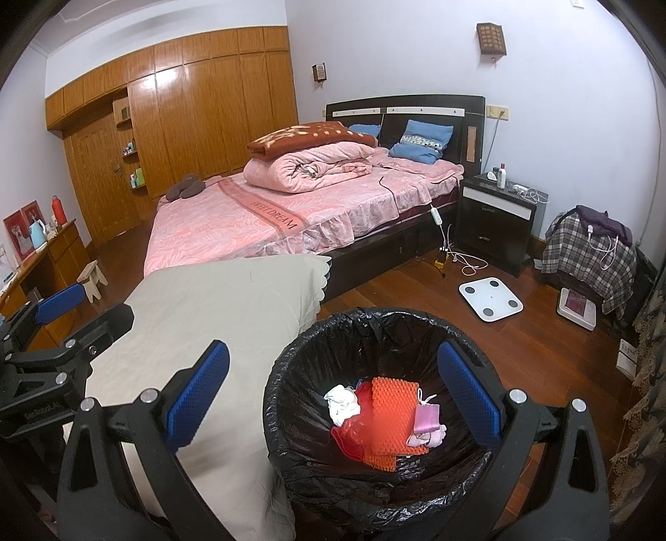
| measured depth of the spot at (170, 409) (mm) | 67 |
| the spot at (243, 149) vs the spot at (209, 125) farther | spot at (243, 149) |
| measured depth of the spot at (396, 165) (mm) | 1594 |
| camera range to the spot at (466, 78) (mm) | 1200 |
